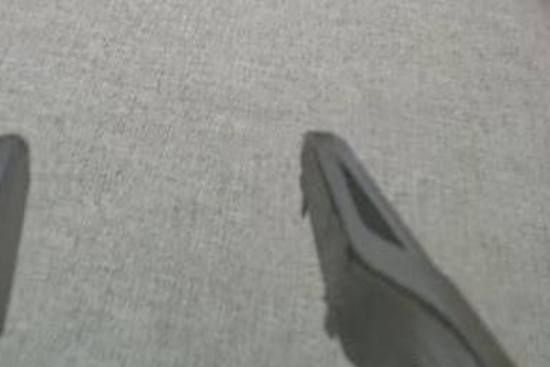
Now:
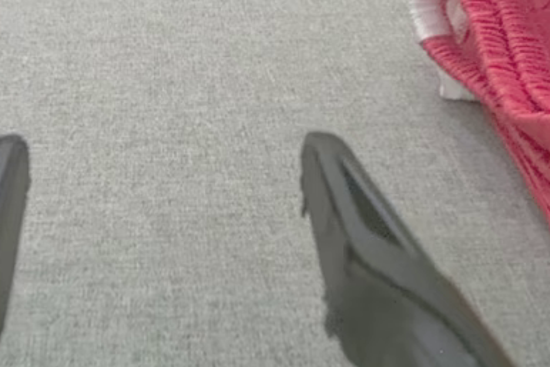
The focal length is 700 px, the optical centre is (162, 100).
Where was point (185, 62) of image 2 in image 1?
out of view
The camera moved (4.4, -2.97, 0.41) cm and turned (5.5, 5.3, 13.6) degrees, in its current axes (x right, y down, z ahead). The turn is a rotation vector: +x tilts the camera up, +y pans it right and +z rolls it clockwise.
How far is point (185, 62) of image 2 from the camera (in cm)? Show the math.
In image 1: out of view, so can't triangulate
Estimated depth ≈ 27.7 cm
